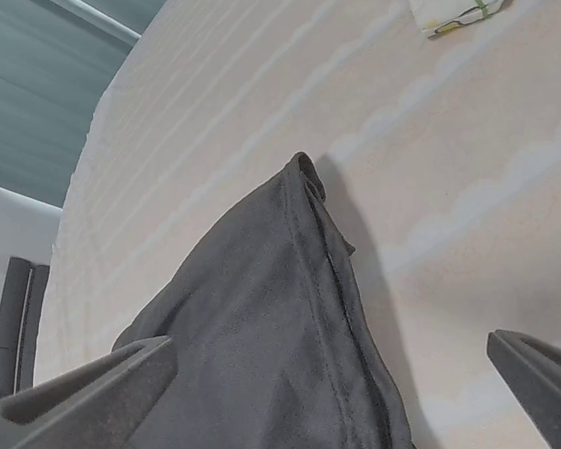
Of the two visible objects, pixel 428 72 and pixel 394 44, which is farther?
pixel 394 44

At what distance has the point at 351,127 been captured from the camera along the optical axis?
8.32 inches

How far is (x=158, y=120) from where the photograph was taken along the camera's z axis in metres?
0.546

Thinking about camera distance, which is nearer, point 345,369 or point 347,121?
point 345,369

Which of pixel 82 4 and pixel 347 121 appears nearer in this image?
pixel 347 121

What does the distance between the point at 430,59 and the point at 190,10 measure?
70.0 cm

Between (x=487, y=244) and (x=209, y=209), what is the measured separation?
245 mm

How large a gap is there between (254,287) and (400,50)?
0.578 ft

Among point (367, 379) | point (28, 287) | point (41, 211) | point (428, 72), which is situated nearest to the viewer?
point (367, 379)

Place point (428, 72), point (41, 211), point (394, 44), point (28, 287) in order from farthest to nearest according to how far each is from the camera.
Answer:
1. point (41, 211)
2. point (28, 287)
3. point (394, 44)
4. point (428, 72)

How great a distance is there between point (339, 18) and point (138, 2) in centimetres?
150.8

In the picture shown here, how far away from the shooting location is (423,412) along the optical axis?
0.137 metres

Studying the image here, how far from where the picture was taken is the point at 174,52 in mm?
630

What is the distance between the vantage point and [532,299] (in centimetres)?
11.4

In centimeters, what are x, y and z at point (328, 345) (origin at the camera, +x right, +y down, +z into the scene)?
(2.2, 5.8, 15.9)

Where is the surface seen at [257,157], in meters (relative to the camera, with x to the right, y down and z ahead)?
(-0.020, -0.055, 0.284)

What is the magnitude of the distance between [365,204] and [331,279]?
0.159 ft

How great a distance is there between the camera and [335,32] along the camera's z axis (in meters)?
0.250

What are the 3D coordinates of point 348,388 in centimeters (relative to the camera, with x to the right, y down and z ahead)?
(2.9, 7.4, 14.8)

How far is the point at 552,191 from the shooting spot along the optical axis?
0.379 feet

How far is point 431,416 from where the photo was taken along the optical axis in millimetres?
134

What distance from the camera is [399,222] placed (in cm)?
17.0
